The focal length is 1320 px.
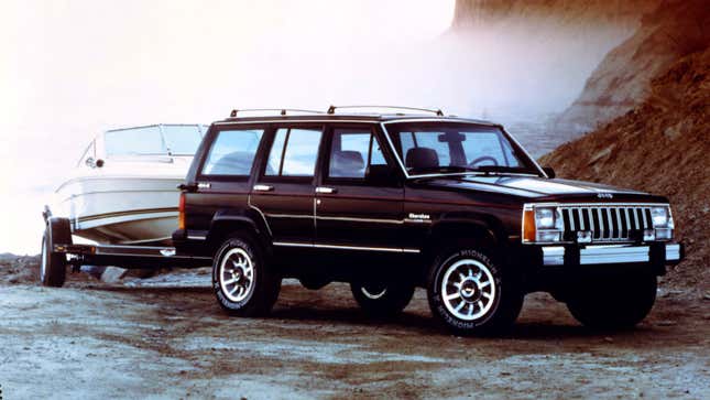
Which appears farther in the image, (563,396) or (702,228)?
(702,228)

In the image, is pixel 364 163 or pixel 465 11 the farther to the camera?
pixel 465 11

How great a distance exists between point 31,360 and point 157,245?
7.31 metres

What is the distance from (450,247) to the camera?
1115 centimetres

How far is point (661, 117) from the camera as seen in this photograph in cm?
2745

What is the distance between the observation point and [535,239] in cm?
1062

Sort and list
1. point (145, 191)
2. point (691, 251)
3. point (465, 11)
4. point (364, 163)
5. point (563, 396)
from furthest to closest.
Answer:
point (465, 11)
point (691, 251)
point (145, 191)
point (364, 163)
point (563, 396)

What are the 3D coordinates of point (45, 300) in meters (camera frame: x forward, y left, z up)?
(13.72, 3.22, -1.04)

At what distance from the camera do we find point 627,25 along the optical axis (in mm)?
49688

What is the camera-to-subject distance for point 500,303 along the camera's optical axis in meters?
10.8

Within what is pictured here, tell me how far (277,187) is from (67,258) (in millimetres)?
5113

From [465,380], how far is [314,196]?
378cm

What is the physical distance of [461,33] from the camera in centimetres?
6588

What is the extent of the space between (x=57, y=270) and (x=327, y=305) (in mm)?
3982

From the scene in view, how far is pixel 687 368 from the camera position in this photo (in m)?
9.39

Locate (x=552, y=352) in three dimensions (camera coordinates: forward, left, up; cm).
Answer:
(1048, -157, -121)

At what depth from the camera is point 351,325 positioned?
12.8m

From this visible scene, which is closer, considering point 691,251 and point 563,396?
point 563,396

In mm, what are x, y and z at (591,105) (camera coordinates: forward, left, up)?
(45469, -8162, 3265)

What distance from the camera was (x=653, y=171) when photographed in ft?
83.3

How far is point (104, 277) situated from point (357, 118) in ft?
47.7

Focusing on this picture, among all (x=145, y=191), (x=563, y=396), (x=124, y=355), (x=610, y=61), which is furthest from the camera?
(x=610, y=61)

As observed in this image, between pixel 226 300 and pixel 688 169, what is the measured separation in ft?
43.5
